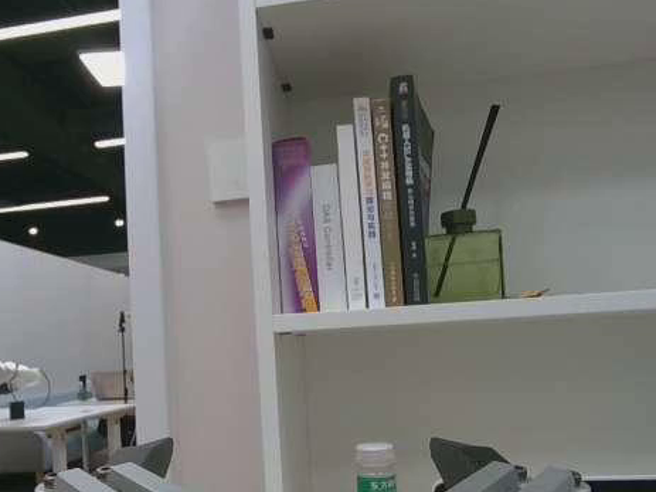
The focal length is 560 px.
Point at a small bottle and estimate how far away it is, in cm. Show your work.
Location: (377, 482)
Edges: (357, 470), (394, 470)
Size in pixels = 394 - 357 = 37 px
True size: about 3.7 cm
Depth = focal length * true size / size in pixels = 560 * 3.7 / 37 = 56.0 cm
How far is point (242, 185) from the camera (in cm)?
82.0
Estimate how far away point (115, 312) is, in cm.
607.5
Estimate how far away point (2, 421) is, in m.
3.017
